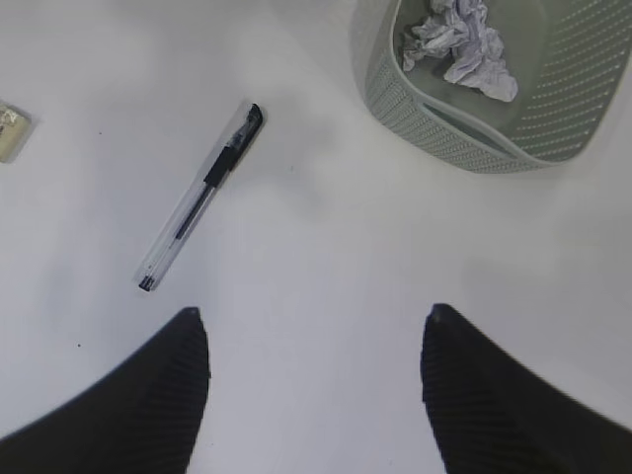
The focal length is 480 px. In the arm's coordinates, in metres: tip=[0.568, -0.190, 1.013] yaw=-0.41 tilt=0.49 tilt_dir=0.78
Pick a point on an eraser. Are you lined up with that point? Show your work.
Eraser: at (11, 131)
Where the gripper would land: (243, 263)
Offset right in the picture ≈ -0.146 m
Offset up in the picture ≈ 0.086 m
Picture right, in the arm's axes = (cos(yaw), sin(yaw)) = (cos(-0.41), sin(-0.41)) = (0.917, -0.399)
Picture up, in the arm's axes = (-sin(yaw), cos(yaw)) = (0.399, 0.917)
Move = offset right * picture right + offset up * picture up = -0.146 * (0.917, -0.399) + 0.086 * (0.399, 0.917) = (-0.100, 0.137) m
Target = tip + move = (0.568, -0.190) + (-0.100, 0.137) = (0.468, -0.053) m
Distance to move = sqrt((-0.100)^2 + 0.137^2) = 0.170 m
Lined up (within 0.02 m)? 0.170 >= 0.02, so no
